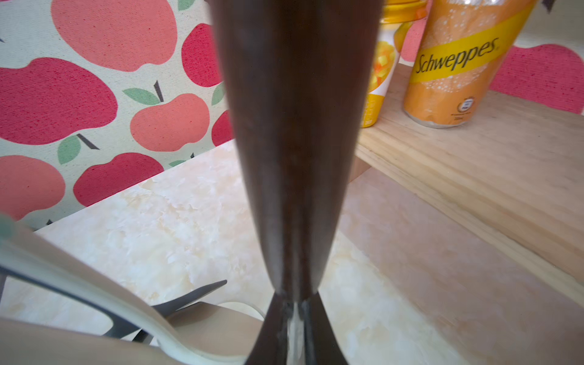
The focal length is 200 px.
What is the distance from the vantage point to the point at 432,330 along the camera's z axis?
0.271 meters

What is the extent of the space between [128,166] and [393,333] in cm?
64.7

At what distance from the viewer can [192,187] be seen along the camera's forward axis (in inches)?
18.64

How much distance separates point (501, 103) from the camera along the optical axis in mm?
234

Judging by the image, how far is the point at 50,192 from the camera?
45.2 centimetres

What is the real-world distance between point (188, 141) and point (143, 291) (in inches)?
14.78

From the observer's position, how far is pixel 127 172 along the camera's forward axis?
0.526 meters

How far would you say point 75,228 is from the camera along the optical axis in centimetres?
41.5

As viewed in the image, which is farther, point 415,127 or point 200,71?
point 200,71

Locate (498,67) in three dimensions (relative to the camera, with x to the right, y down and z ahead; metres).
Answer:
(0.168, -0.083, 0.167)

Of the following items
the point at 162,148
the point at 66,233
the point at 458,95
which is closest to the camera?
the point at 458,95

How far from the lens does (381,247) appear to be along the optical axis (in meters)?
0.351

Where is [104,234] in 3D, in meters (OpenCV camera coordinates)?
(-0.373, 0.108, 0.402)

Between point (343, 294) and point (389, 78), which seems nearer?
point (389, 78)

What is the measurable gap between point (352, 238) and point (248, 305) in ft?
0.650

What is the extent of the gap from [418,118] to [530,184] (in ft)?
0.320

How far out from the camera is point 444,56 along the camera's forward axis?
170 millimetres

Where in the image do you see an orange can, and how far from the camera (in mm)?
[458,63], 167 mm
